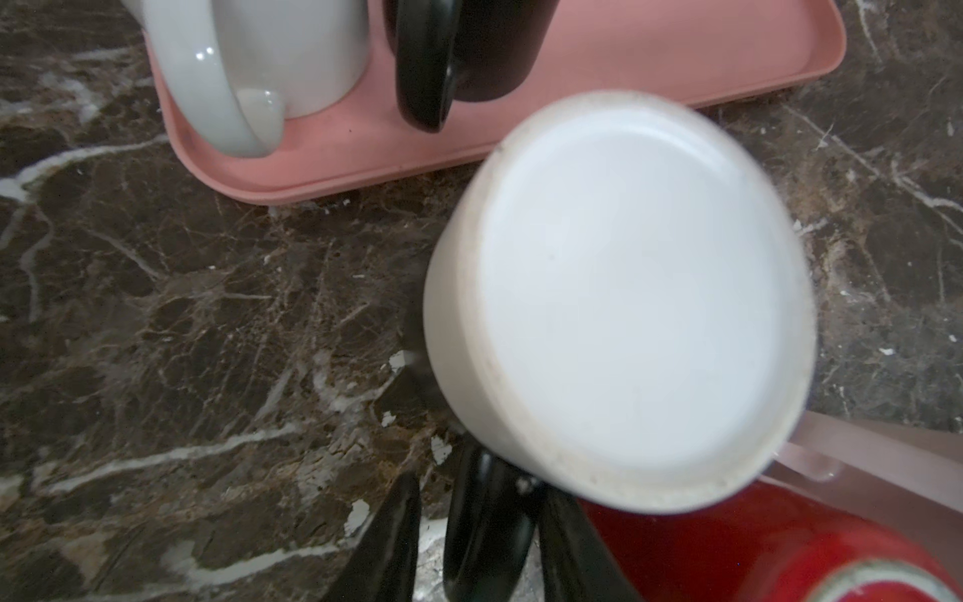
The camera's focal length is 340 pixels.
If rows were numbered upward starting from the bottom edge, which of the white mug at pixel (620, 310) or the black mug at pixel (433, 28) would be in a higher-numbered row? the black mug
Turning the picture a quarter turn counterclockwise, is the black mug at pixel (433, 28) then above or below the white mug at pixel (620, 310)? below
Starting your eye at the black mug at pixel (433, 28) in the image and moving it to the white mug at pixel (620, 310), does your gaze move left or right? right
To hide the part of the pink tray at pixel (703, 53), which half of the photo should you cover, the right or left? right
